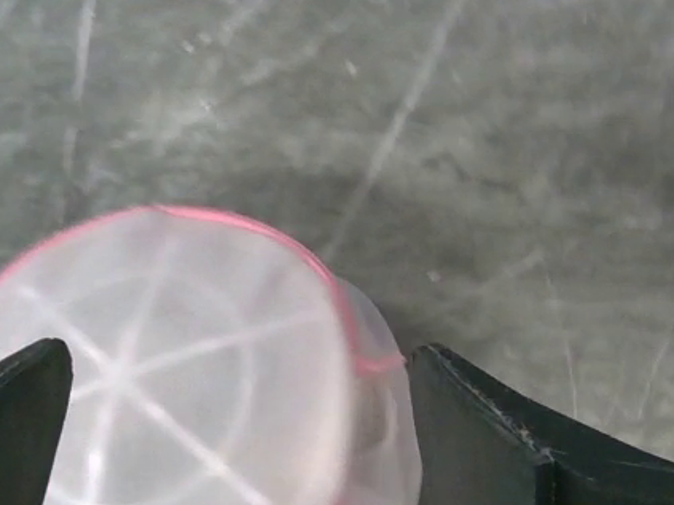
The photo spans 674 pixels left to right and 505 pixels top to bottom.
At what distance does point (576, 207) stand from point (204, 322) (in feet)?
0.54

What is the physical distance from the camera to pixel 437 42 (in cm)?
32.7

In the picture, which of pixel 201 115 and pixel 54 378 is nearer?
pixel 54 378

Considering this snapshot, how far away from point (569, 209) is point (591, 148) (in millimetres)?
27

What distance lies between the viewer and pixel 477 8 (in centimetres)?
32.4

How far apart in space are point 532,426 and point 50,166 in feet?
1.16

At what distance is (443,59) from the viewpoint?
325mm

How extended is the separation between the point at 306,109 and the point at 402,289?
10.1 cm

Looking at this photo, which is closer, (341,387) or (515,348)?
(341,387)

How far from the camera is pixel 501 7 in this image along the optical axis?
321mm

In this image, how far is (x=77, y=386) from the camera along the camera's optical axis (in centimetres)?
22.3

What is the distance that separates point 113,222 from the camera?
266 mm

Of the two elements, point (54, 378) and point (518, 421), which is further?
point (54, 378)

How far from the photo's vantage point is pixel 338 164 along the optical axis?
0.33 metres

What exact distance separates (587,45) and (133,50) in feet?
0.76

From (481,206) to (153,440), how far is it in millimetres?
175

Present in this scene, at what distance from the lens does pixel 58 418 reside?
5.37 inches

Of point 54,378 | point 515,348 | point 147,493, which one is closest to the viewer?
point 54,378

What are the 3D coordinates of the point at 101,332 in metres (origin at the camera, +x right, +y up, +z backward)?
(-0.082, -0.028, -0.233)

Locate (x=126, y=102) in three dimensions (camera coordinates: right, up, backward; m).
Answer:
(-0.116, 0.083, -0.374)

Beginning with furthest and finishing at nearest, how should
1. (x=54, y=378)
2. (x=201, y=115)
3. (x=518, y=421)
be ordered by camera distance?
(x=201, y=115) > (x=54, y=378) > (x=518, y=421)

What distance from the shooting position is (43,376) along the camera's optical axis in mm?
127

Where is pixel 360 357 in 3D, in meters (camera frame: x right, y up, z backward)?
(0.008, -0.037, -0.243)
